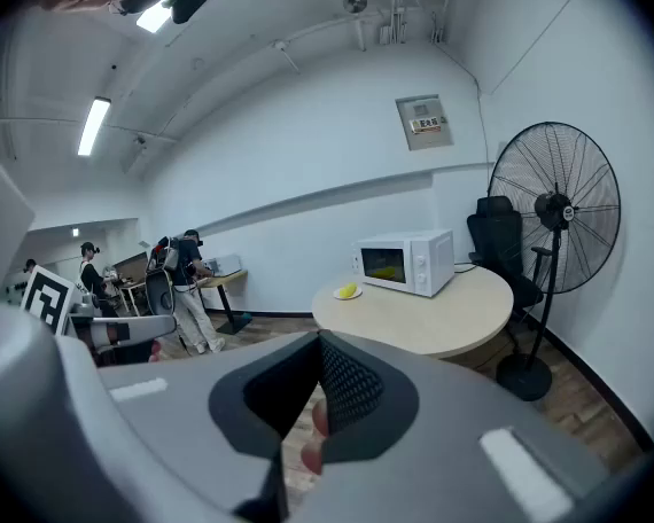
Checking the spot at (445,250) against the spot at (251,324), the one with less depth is the spot at (445,250).
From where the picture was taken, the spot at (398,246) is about 0.74 metres away.
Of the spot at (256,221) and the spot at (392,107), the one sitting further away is the spot at (256,221).
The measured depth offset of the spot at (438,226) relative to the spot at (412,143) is 0.22 metres.
